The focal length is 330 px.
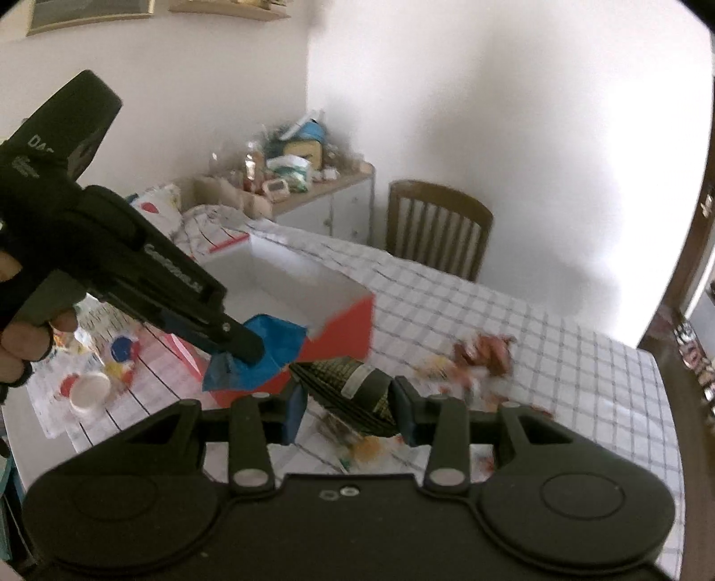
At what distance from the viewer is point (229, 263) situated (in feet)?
1.743

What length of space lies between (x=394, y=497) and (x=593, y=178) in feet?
3.979

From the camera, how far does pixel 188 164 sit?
0.893 m

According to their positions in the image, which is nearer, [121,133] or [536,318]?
[536,318]

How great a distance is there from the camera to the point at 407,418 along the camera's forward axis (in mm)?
97

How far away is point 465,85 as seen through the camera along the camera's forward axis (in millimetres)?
914

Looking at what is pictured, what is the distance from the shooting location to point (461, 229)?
44.60 inches

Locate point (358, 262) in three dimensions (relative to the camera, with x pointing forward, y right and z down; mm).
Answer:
(675, 15, -86)

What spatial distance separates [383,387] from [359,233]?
48.50 inches

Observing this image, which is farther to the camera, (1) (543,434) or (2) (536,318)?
(2) (536,318)

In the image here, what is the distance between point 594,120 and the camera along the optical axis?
736mm

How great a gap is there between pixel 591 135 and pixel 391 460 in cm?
112.4

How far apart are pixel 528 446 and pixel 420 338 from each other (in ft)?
1.439

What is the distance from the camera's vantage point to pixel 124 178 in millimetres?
720

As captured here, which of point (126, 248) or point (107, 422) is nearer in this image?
point (126, 248)

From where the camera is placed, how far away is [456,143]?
3.435ft

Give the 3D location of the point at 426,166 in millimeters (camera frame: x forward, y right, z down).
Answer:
(1151, 284, -517)
